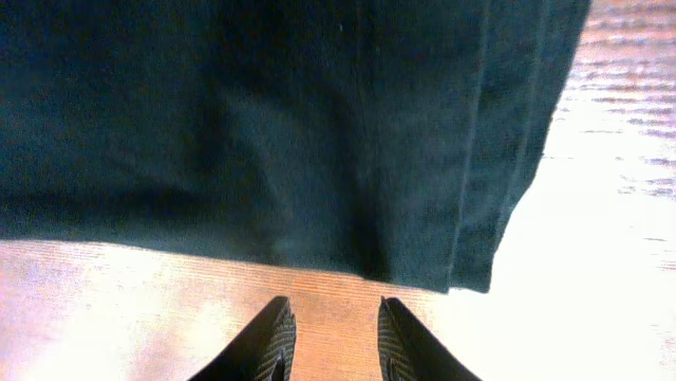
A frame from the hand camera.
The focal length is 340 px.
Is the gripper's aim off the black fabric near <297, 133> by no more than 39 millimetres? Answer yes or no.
no

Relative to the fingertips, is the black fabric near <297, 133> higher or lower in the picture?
higher

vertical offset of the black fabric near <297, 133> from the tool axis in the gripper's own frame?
up 50 millimetres

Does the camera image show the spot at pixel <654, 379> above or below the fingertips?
below

